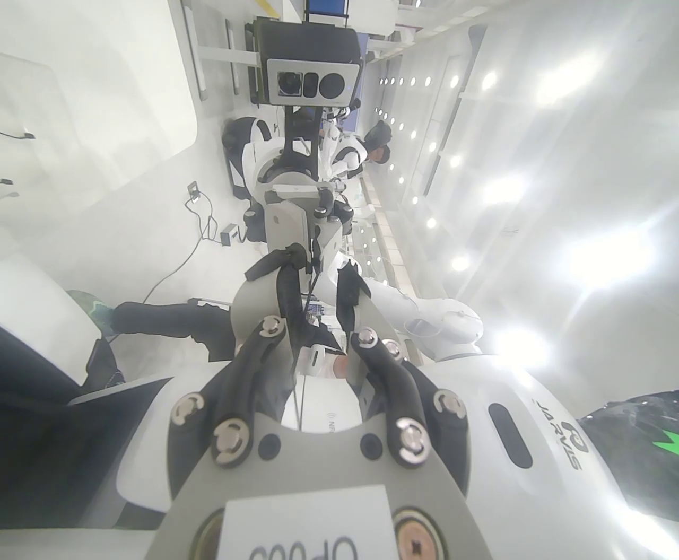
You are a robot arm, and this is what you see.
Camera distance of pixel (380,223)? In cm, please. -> Looks like 624.5 centimeters.
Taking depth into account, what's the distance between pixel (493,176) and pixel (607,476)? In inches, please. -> That's roughly 198.5 inches.
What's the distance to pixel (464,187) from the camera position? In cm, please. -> Roughly 465.9 centimeters from the viewpoint.
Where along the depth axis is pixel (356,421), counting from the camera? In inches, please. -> It's roughly 12.4 inches from the lens.
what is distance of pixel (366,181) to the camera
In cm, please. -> Around 652.3 centimeters.
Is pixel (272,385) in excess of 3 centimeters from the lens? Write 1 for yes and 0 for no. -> 1
